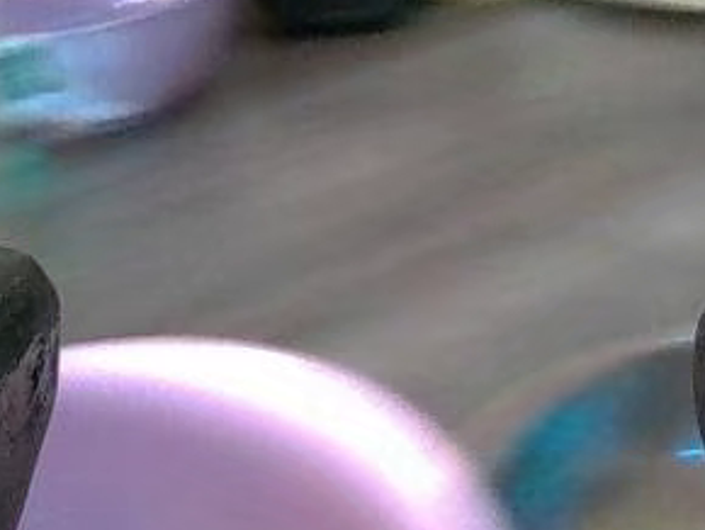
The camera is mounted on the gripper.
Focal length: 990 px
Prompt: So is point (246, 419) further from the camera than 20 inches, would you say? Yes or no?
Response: no

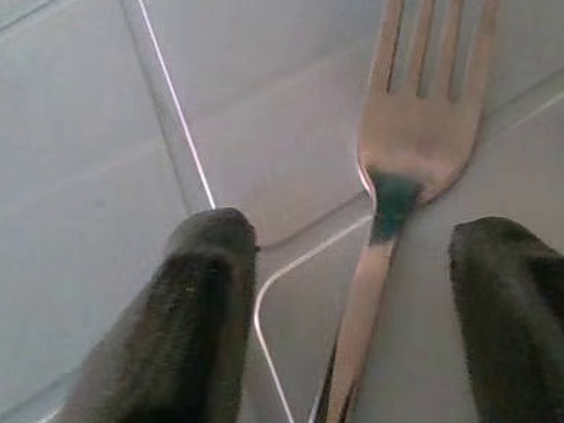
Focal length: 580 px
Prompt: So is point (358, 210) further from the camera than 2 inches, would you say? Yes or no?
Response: yes

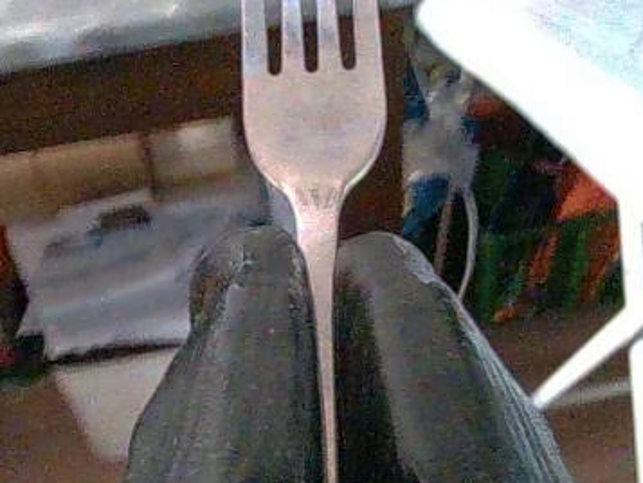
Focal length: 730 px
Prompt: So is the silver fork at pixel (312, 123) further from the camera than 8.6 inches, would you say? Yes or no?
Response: no

